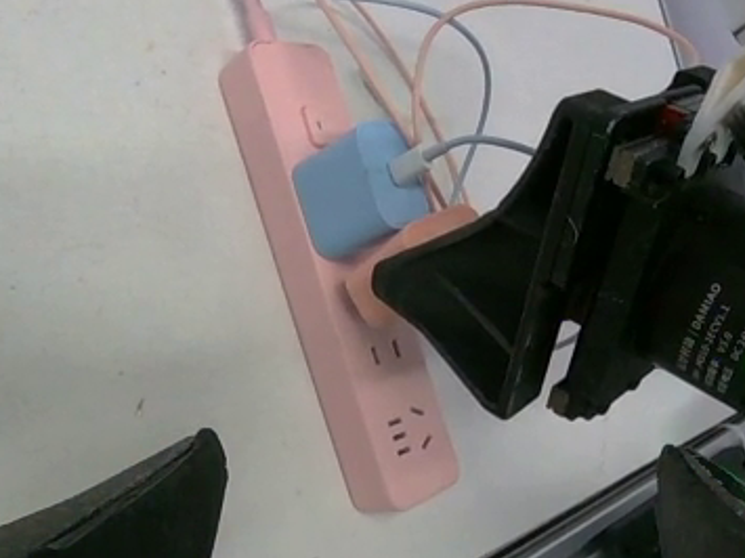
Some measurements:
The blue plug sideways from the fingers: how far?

4.1 cm left

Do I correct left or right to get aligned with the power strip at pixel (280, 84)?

left

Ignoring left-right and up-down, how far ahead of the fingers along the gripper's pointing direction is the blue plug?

~16.3 cm

